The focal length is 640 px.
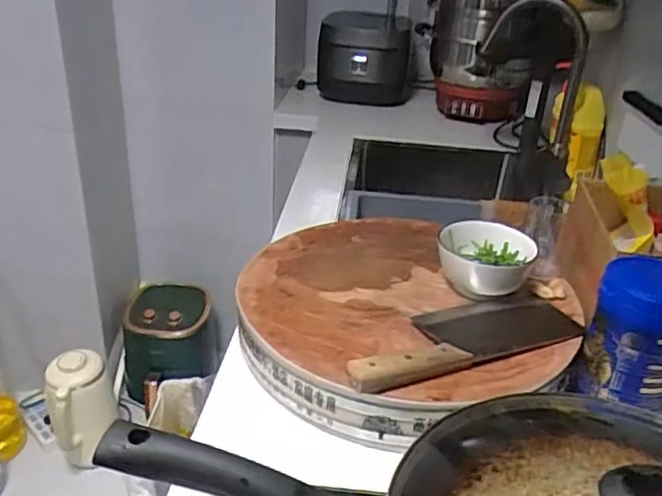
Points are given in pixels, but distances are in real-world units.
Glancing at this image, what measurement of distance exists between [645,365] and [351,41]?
153.9 centimetres

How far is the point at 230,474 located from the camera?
392 millimetres

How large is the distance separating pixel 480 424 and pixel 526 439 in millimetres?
42

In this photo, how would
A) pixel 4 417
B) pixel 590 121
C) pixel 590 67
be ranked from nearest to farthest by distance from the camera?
pixel 590 121 < pixel 590 67 < pixel 4 417

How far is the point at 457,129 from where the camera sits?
1.976 m

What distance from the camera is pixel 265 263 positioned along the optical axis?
89.6cm

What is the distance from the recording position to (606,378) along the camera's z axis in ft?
2.302

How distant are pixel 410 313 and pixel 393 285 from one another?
0.075 meters

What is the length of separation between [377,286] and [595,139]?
72.4 centimetres

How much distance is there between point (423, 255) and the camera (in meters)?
0.937

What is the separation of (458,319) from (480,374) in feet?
0.313

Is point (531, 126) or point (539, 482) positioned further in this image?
point (531, 126)

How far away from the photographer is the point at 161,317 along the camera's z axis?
75.15 inches

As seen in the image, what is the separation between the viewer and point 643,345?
659 mm

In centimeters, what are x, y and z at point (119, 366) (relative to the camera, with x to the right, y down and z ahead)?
(-66.0, 37.1, 201.3)

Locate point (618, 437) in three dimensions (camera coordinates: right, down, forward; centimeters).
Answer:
(22.9, 15.1, 50.1)

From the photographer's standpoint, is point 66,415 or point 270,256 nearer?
point 270,256

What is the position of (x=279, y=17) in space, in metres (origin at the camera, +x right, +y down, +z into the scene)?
(-0.196, -0.882, 2.451)

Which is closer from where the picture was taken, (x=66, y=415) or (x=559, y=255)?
(x=559, y=255)

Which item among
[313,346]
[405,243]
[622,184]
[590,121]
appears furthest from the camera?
[590,121]

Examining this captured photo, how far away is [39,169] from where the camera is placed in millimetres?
1785

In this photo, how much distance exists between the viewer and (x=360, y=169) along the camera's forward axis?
1.883 m

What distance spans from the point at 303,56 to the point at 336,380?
6.605ft
